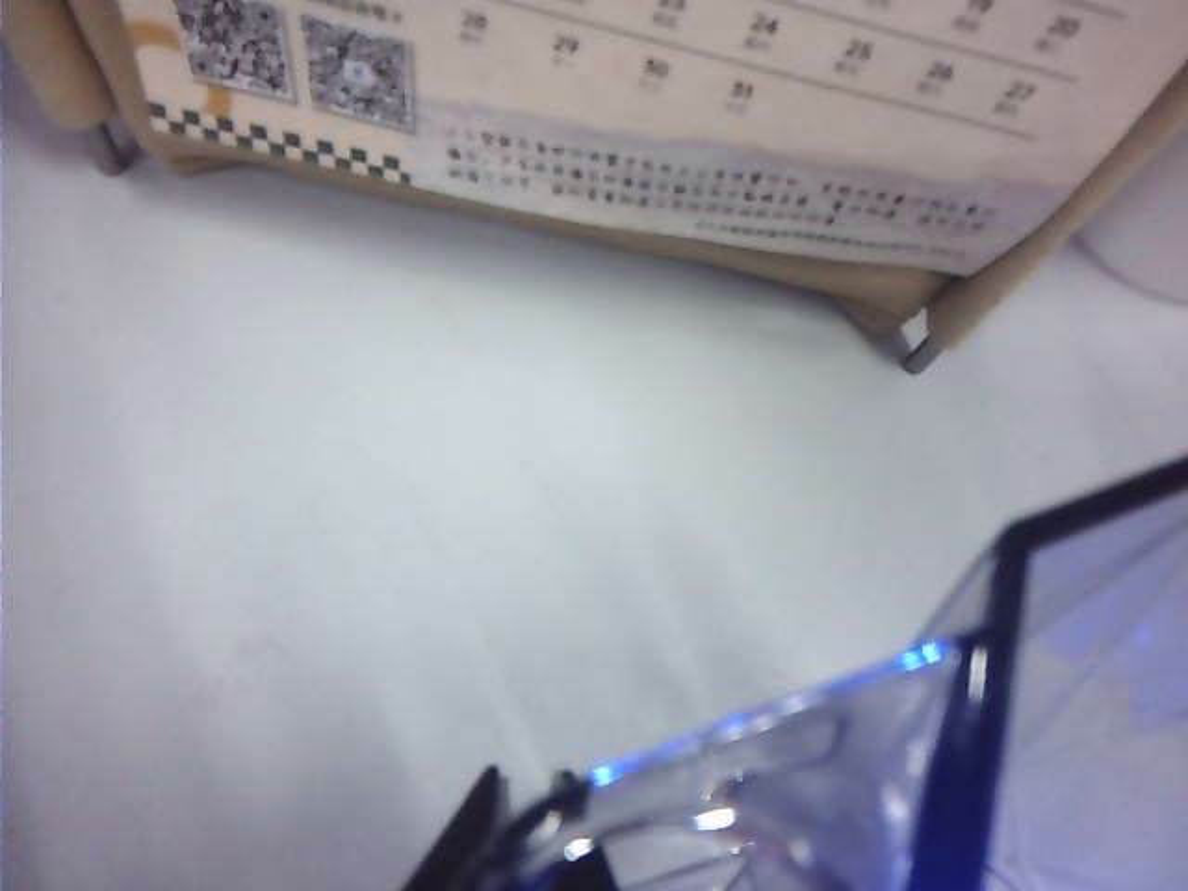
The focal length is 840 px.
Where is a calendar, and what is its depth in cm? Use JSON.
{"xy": [860, 130], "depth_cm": 13.9}
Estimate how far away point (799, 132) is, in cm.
14.1
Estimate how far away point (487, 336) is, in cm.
18.8
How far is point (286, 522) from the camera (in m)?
0.166
